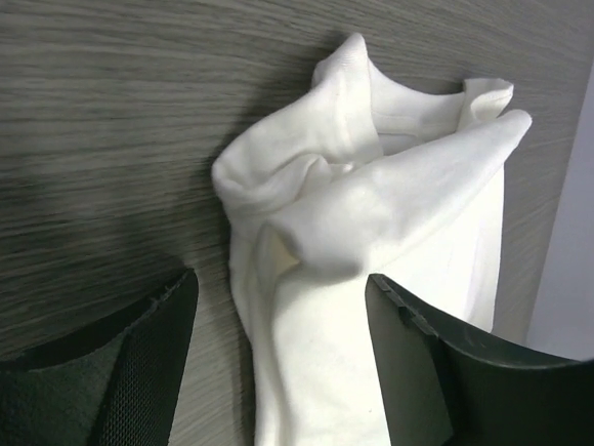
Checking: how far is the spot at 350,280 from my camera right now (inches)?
6.5 inches
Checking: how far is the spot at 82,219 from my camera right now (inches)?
4.6 inches
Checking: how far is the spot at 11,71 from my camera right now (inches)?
3.9 inches
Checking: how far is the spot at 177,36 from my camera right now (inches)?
5.0 inches
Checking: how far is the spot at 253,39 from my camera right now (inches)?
5.8 inches
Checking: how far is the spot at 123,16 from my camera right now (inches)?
4.5 inches
